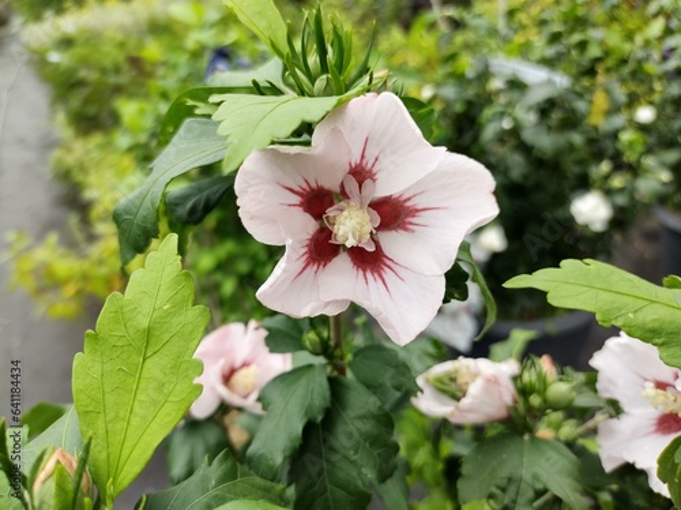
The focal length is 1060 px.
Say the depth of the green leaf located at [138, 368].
roughly 38.0 cm
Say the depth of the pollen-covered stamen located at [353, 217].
roughly 38.6 cm
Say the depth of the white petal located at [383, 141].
roughly 37.1 cm
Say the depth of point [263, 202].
roughly 36.8 cm
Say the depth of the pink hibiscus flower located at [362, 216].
roughly 38.7 cm
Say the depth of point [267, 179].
roughly 36.7 cm
